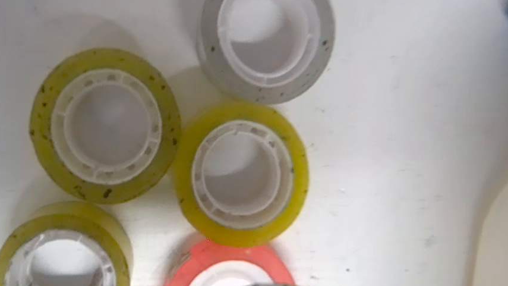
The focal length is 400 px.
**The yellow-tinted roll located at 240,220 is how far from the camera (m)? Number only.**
0.143

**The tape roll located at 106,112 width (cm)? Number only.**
4.7

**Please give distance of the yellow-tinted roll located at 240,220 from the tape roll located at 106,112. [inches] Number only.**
2.4

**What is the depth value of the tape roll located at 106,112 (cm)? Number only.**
14.7

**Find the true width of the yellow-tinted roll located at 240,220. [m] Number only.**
0.047

